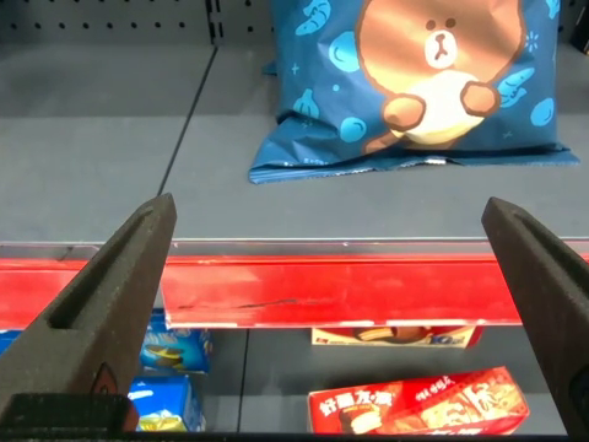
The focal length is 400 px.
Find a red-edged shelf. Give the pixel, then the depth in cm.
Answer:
[341, 289], 21.0 cm

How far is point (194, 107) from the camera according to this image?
31.8 centimetres

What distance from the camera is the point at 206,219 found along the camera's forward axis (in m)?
0.224

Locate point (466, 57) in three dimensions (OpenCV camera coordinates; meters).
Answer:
(0.093, -0.088, 0.212)

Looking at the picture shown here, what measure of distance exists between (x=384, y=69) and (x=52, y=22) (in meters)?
0.366

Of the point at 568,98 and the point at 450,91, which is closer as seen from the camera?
the point at 450,91

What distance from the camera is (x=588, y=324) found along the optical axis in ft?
0.247

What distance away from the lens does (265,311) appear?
21.5cm

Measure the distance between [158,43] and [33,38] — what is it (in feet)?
0.420

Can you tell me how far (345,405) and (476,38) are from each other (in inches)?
15.28

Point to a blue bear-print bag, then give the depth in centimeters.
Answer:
(428, 85), 22.0 centimeters

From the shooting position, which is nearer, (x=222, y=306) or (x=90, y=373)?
(x=90, y=373)

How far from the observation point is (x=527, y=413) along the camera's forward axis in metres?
0.440

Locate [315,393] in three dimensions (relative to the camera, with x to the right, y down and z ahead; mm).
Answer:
(25, 199, 459)

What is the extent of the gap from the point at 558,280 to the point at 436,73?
0.163 m

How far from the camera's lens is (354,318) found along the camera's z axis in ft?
0.713

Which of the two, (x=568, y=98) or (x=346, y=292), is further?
(x=568, y=98)

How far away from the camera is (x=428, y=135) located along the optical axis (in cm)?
23.5

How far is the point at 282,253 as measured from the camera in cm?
21.2
